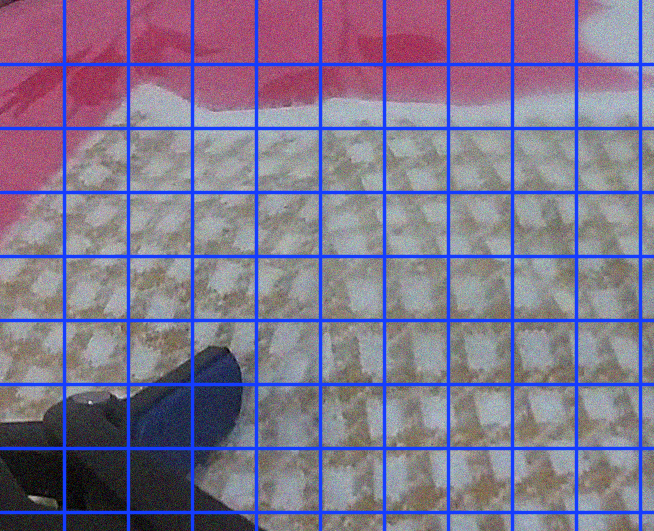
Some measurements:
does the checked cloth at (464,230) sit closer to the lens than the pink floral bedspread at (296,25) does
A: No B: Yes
B

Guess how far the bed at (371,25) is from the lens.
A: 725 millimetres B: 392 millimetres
B

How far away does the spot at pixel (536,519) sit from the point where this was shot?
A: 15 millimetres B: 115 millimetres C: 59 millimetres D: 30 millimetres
B

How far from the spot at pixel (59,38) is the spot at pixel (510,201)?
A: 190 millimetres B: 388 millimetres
B

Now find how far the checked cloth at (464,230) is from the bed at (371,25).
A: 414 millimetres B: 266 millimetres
B

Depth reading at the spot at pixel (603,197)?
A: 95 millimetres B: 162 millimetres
B

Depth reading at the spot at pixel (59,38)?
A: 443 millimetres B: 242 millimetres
A

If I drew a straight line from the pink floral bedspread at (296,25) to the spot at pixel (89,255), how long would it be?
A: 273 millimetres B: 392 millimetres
A

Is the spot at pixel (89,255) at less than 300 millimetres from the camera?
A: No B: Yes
B

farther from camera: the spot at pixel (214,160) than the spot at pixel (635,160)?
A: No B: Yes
B

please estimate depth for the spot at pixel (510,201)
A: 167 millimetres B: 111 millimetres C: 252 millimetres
A

